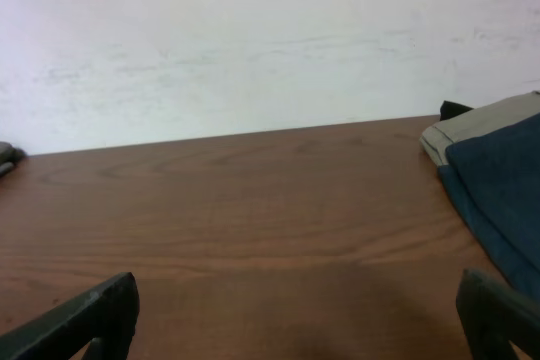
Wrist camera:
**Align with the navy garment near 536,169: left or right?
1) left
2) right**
2

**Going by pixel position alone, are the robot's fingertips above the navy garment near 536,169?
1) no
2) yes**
1

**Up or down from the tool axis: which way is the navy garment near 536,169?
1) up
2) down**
2

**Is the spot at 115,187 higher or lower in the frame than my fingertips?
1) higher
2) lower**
1

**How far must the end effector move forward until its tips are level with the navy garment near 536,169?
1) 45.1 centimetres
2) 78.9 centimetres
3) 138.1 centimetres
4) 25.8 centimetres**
4

